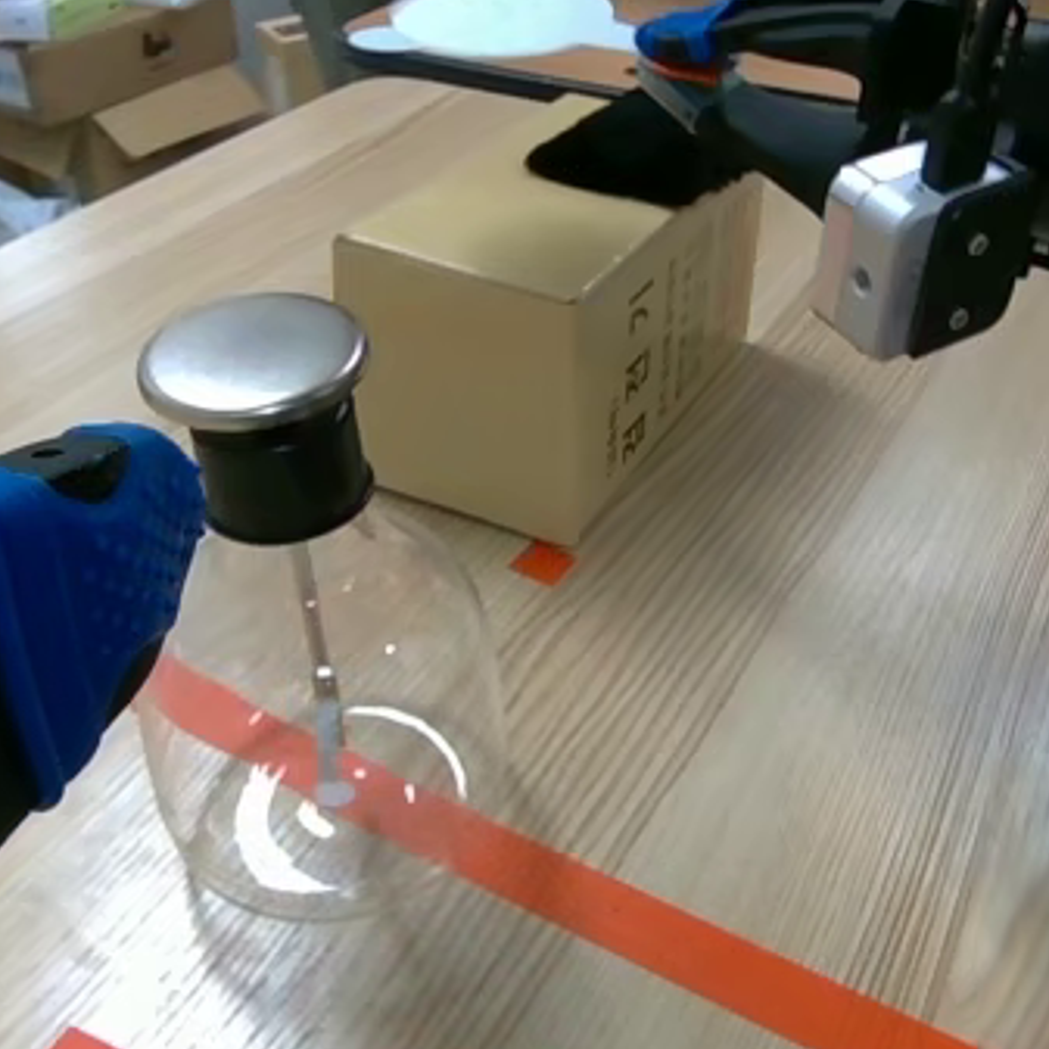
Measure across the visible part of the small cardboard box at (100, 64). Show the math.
Actual size: about 13.7 cm
Endpoints: (95, 28), (107, 108)
Size in pixels = sqrt((107 - 95)^2 + (108 - 28)^2) = 81 px
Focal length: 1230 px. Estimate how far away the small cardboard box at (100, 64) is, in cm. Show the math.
Depth = focal length * actual size / size in pixels = 1230 * 13.7 / 81 = 208.0 cm
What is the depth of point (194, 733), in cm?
28.8
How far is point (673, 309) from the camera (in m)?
0.468
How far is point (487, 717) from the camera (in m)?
0.325
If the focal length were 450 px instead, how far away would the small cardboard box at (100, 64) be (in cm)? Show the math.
Depth = focal length * actual size / size in pixels = 450 * 13.7 / 81 = 76.1 cm
